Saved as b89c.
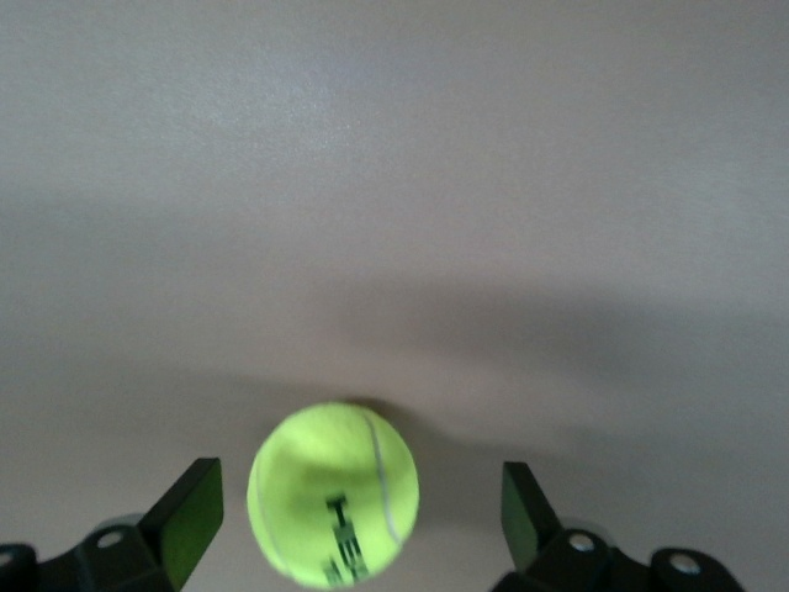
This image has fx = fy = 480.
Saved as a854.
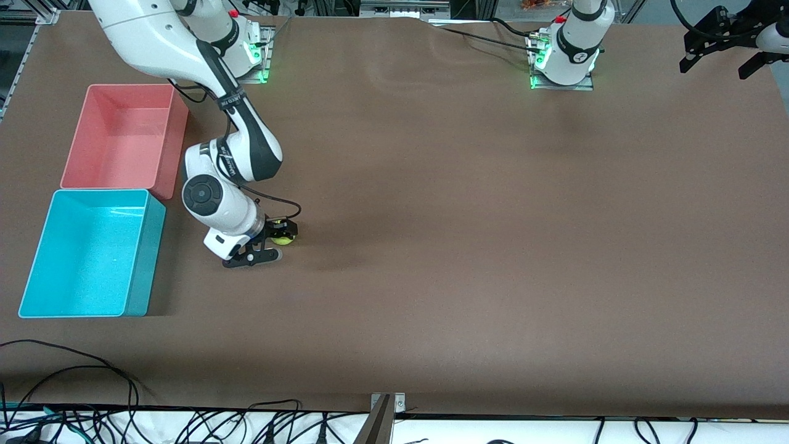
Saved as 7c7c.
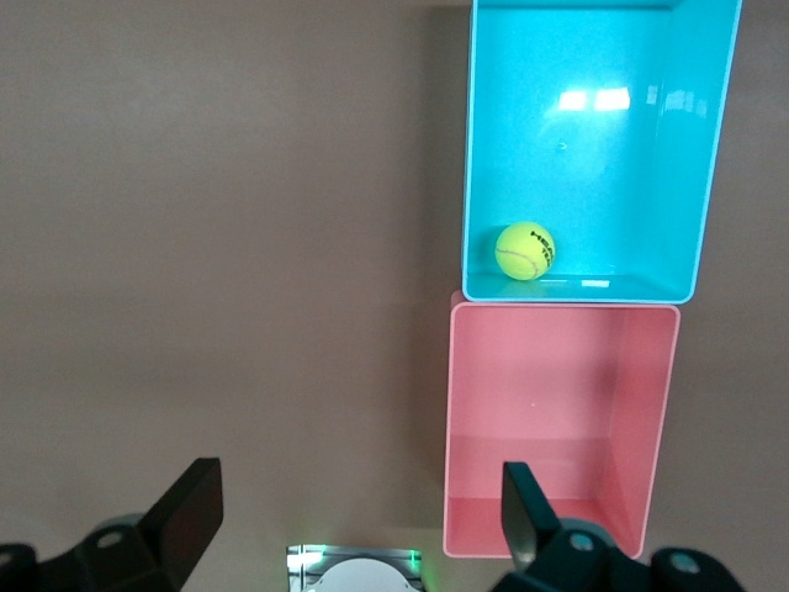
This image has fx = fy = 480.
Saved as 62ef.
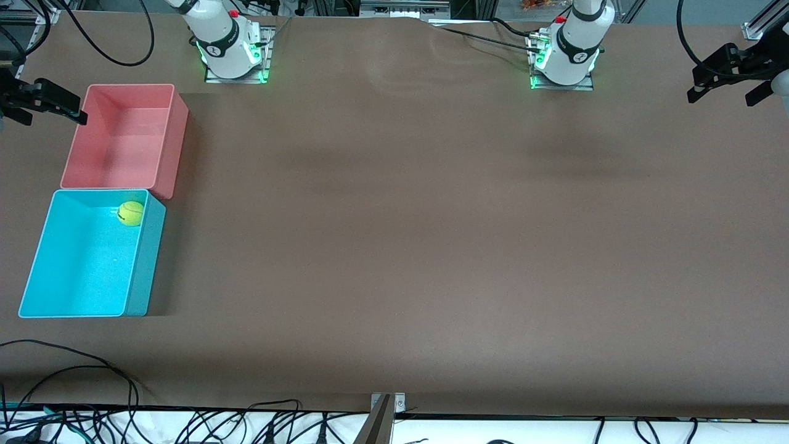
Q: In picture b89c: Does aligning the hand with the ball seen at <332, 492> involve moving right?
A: No
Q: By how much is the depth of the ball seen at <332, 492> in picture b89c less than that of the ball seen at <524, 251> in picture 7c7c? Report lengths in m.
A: 0.376 metres
